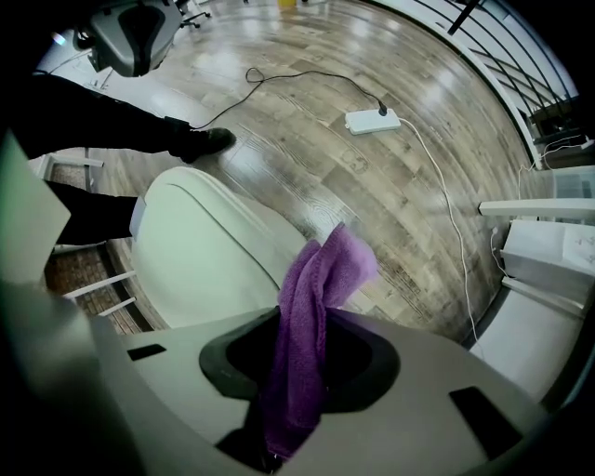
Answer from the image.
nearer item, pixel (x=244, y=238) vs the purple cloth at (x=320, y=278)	purple cloth at (x=320, y=278)
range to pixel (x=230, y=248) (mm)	123
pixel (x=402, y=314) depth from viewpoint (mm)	521
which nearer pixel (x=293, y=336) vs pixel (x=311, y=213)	pixel (x=293, y=336)
